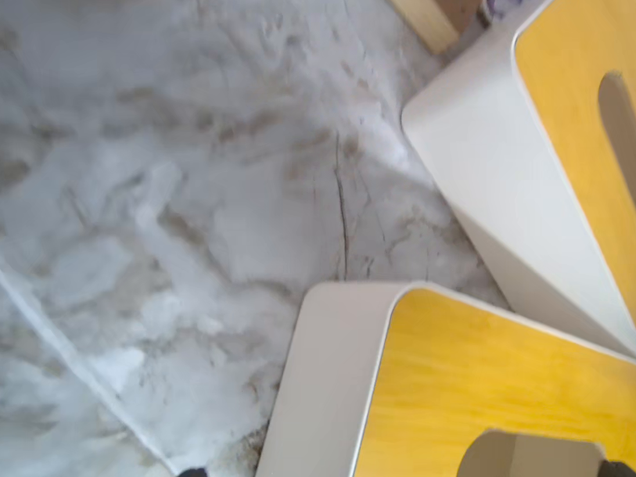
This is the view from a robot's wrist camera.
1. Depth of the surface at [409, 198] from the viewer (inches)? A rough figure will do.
Approximately 10 inches.
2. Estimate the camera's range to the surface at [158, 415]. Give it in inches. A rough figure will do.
I'd say 8 inches.
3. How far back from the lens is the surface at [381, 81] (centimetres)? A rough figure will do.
24 centimetres.
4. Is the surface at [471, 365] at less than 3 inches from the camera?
no
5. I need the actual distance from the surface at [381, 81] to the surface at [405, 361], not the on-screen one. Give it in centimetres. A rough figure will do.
approx 17 centimetres
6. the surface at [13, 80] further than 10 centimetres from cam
yes
